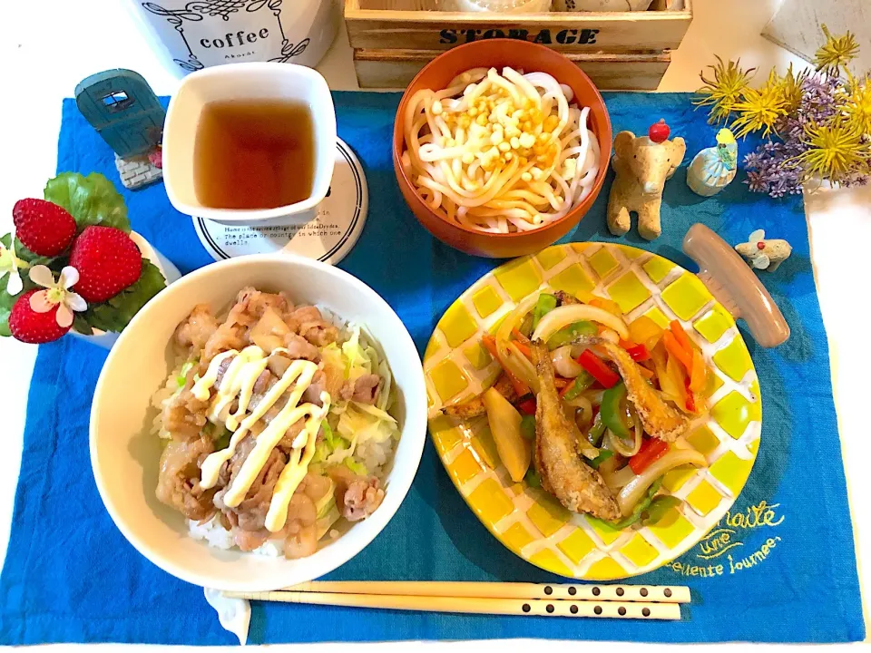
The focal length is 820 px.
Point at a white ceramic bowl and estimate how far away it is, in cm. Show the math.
Pixel: (142, 451)
Endpoints: (118, 527), (374, 293)
Apparent size = √((374 - 118)² + (527 - 293)²) = 347 px
Actual size ≈ 14.9 cm
Distance = focal length × actual size / apparent size = 820 × 14.9 / 347 = 35.2 cm
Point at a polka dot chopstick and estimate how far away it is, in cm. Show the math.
Pixel: (493, 599)
Endpoints: (224, 592), (689, 599)
Apparent size = √((689 - 224)² + (599 - 592)²) = 465 px
Actual size ≈ 22.6 cm
Distance = focal length × actual size / apparent size = 820 × 22.6 / 465 = 39.9 cm
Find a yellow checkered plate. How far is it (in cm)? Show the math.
Pixel: (533, 504)
Endpoints: (500, 268), (685, 550)
Apparent size = √((685 - 500)² + (550 - 268)²) = 337 px
Actual size ≈ 16.8 cm
Distance = focal length × actual size / apparent size = 820 × 16.8 / 337 = 40.9 cm
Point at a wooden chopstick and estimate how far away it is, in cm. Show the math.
Pixel: (474, 605)
Endpoints: (227, 594), (677, 612)
Apparent size = √((677 - 227)² + (612 - 594)²) = 450 px
Actual size ≈ 21.8 cm
Distance = focal length × actual size / apparent size = 820 × 21.8 / 450 = 39.7 cm
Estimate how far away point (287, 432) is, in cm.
34.2
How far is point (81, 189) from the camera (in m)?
0.371
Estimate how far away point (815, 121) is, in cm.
44.5
